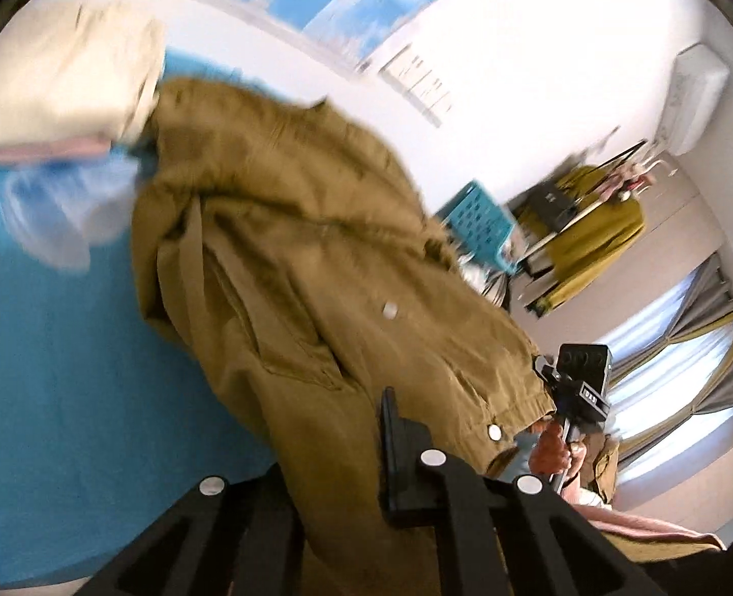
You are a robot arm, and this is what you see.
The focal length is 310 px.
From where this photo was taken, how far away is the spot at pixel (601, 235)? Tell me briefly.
About 0.780 metres.
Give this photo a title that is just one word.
Laundry
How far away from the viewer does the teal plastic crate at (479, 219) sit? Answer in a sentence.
Its depth is about 0.806 metres.
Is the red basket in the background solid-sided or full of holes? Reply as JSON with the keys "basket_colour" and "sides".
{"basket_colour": "teal, not red", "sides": "full of holes"}
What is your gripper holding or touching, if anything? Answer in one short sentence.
My gripper is touching a brown garment with pale round buttons or snaps.
